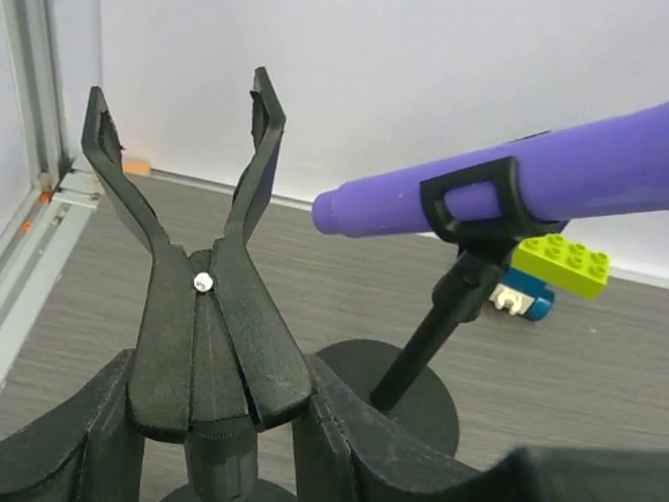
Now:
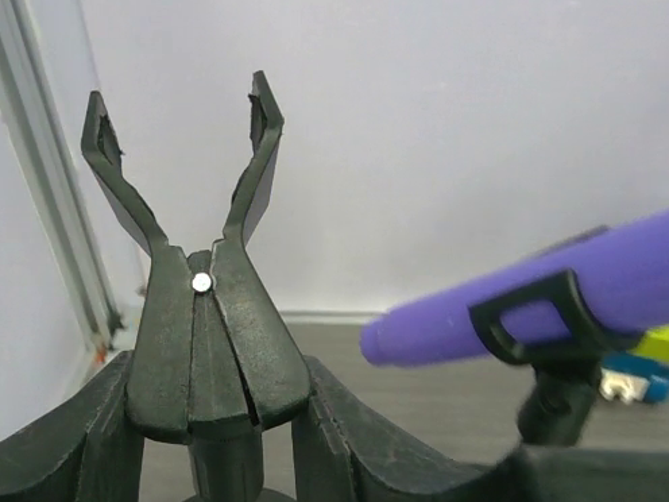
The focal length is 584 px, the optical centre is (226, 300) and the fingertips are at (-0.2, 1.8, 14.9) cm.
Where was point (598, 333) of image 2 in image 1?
[522, 217]
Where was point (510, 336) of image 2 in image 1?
[449, 213]
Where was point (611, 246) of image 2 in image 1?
[551, 143]
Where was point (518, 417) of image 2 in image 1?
[433, 291]
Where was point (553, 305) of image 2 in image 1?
[493, 187]
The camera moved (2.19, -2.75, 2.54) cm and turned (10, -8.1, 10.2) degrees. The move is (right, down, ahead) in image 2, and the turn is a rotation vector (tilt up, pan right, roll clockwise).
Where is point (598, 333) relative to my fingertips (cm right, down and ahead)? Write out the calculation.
Same point in image 1: (522, 217)
Lens distortion: small
With the camera's turn undone = (522, 217) rotated by (-10, 8.1, -10.2) degrees = (615, 254)
Disparity in y = 254 - 333 = -79 px
Pixels from centre = 254 - 300 = -46 px
Depth = (focal length * move down - pixels from centre * move ahead) / disparity = (584 * (-2.75) - (-46) * 2.54) / (-79) = (-1606 - (-116.84)) / (-79) = -1489.16 / (-79) = 18.9 cm
Right of the camera: about 12.2 cm
Down from the camera: about 1.1 cm
Offset = (right, down, depth) - fingertips = (12.2, 1.1, 18.9) - (-0.2, 1.8, 14.9) = (12.4, -0.7, 4.0) cm
Between the fingers? no
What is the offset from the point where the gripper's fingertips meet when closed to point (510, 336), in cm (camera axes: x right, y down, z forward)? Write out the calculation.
Same point in image 1: (449, 213)
Lens distortion: small
With the camera's turn undone = (449, 213) rotated by (-10, 8.1, -10.2) degrees = (533, 265)
Disparity in y = 265 - 336 = -71 px
Pixels from centre = 265 - 300 = -35 px
Depth = (focal length * move down - pixels from centre * move ahead) / disparity = (584 * (-2.75) - (-35) * 2.54) / (-71) = (-1606 - (-88.9)) / (-71) = -1517.1 / (-71) = 21.4 cm
Right of the camera = (x - centre x) * depth / focal length = (510 - 226) * 21.4 / 584 = 10.4 cm
Down from the camera = (y - centre y) * depth / focal length = (336 - 300) * 21.4 / 584 = 1.3 cm
Offset = (right, down, depth) - fingertips = (10.4, 1.3, 21.4) - (-0.2, 1.8, 14.9) = (10.6, -0.5, 6.5) cm
Between the fingers? no
